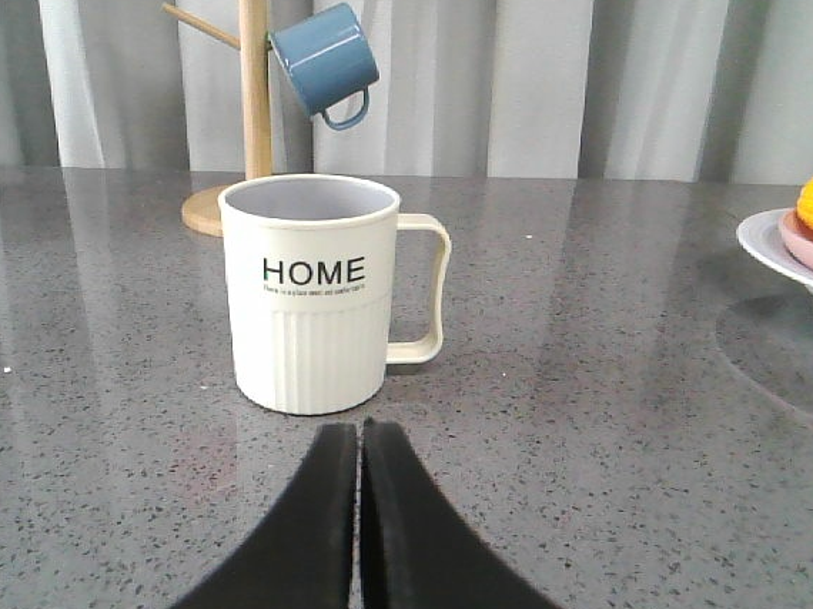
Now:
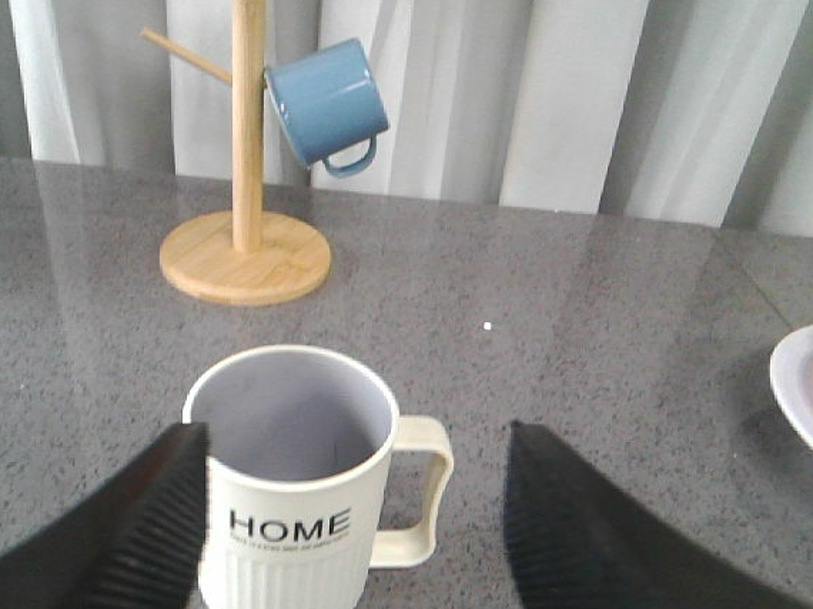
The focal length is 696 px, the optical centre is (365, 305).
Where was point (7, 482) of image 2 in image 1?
[60, 339]
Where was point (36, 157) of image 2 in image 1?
[65, 165]
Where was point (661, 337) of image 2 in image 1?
[641, 243]
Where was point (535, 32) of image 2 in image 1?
[501, 13]
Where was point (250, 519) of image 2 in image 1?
[280, 264]
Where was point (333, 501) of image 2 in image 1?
[348, 244]
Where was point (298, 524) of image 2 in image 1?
[321, 264]
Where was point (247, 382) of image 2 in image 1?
[269, 203]
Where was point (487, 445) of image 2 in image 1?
[487, 307]
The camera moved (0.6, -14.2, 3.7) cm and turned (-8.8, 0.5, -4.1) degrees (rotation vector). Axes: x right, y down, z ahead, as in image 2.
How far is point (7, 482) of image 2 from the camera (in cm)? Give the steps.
In image 1: (60, 339)
Lens distortion: small
With the camera's turn undone = (60, 339) rotated by (8.8, -0.5, 4.1) degrees = (53, 209)
Parallax in y = 209 - 482 = -273 px
Pixels from centre = 209 - 305 = -96 px
Depth = (focal length * move down - pixels from centre * move ahead) / parallax = (696 * (-14.2) - (-96) * 3.7) / (-273) = (-9883.2 - (-355.2)) / (-273) = -9528 / (-273) = 34.9 cm
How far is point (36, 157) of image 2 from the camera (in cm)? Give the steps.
In image 1: (65, 165)
Lens distortion: small
With the camera's turn undone = (65, 165) rotated by (8.8, -0.5, 4.1) degrees = (59, 26)
Parallax in y = 26 - 157 = -131 px
Pixels from centre = 26 - 305 = -279 px
Depth = (focal length * move down - pixels from centre * move ahead) / parallax = (696 * (-14.2) - (-279) * 3.7) / (-131) = (-9883.2 - (-1032.3)) / (-131) = -8850.9 / (-131) = 67.6 cm
